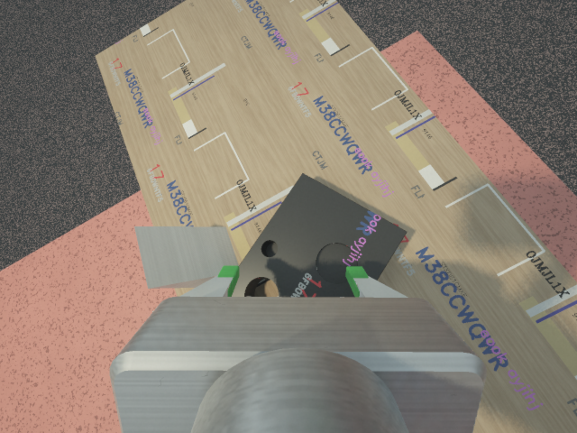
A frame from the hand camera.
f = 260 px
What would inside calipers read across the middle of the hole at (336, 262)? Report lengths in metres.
0.03

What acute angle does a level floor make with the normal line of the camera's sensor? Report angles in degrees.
72

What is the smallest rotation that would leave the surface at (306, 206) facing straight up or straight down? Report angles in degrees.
0

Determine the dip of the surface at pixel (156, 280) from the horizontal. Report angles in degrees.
64

